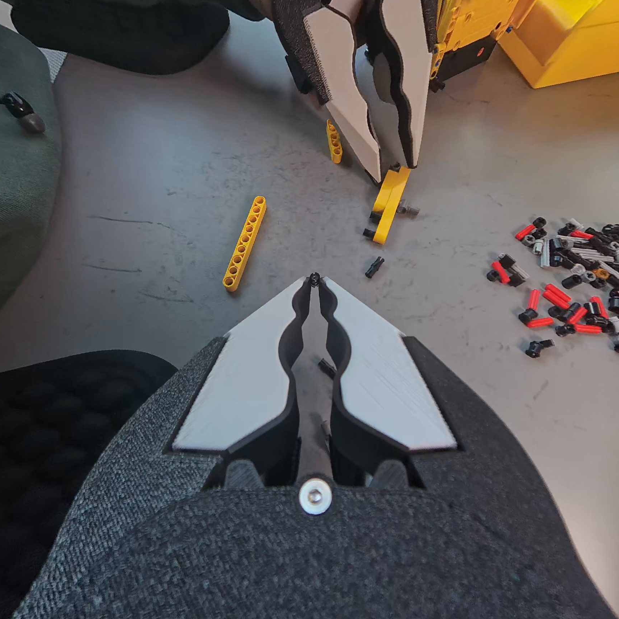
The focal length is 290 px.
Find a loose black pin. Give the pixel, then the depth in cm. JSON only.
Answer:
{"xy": [374, 266], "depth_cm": 18.9}

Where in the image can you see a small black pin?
(314,279)

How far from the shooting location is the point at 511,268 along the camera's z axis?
192mm

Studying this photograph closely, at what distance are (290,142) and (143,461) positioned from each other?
0.784 feet

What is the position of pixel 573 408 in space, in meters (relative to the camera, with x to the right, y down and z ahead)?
(0.155, 0.058, 0.165)

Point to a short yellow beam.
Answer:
[334, 142]

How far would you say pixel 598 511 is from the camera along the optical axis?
14.6 centimetres

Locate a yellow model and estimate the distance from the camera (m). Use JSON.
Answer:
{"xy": [467, 18], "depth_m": 0.211}

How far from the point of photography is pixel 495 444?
0.207 feet

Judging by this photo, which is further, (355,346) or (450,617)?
(355,346)

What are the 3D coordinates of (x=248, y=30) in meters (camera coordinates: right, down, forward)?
(-0.059, -0.270, 0.282)

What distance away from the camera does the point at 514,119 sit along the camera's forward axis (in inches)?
9.84

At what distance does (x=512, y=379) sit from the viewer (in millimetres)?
170

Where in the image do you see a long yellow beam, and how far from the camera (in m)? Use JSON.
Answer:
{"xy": [245, 243], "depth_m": 0.191}

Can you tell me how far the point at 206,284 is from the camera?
7.40 inches

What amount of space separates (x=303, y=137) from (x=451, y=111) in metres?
0.136

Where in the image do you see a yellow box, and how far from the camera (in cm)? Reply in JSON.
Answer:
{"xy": [590, 30], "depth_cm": 21.5}

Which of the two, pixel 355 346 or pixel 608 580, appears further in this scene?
pixel 608 580

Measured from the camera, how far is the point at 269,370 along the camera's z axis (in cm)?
8.3

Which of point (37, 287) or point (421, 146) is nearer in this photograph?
point (37, 287)

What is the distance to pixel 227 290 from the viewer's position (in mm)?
187

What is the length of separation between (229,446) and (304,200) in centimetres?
18.6

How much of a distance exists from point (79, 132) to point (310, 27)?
0.191m
